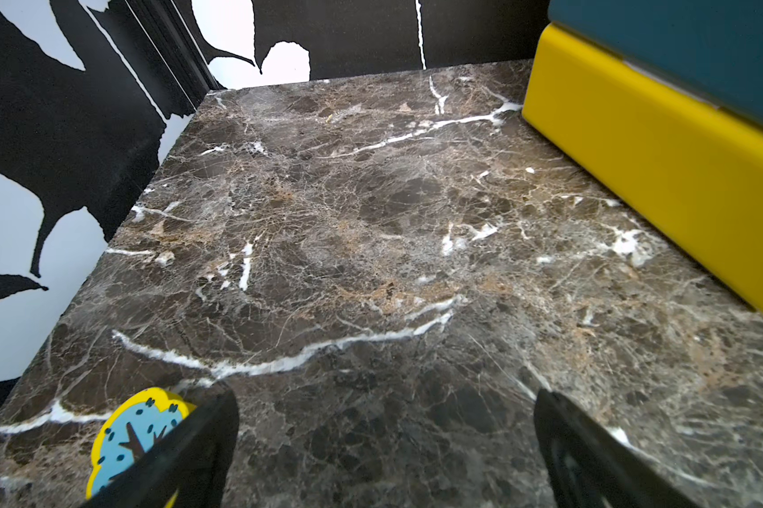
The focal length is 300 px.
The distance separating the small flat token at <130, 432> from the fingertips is 15.1cm.
